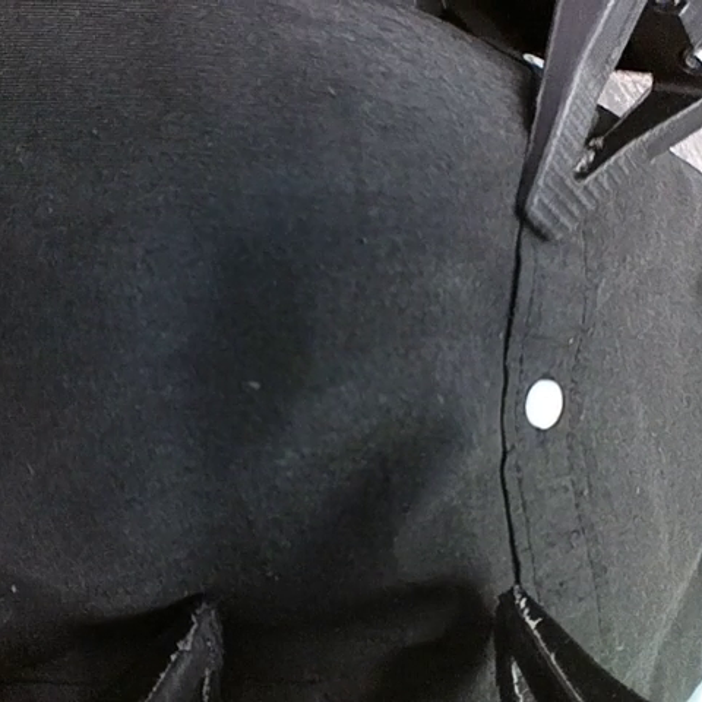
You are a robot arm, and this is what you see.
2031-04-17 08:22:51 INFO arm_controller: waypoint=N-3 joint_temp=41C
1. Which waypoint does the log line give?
The log line gives the waypoint as N-3.
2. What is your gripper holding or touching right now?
Possibly dark fabric; the grip isn't clear.
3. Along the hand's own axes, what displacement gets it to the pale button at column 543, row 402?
Right 2.0 inches / up 0.9 inches / forward 1.9 inches.
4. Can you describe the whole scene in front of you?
Dark grey or black fabric fills most of the view, with a stitched band and a small white button towards the right. A dark, ridged gripper-like part reaches in from the top right, and two worn dark tips show along the bottom edge.
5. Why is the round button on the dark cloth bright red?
It isn't red; it's white.
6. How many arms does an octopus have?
An octopus has eight arms.
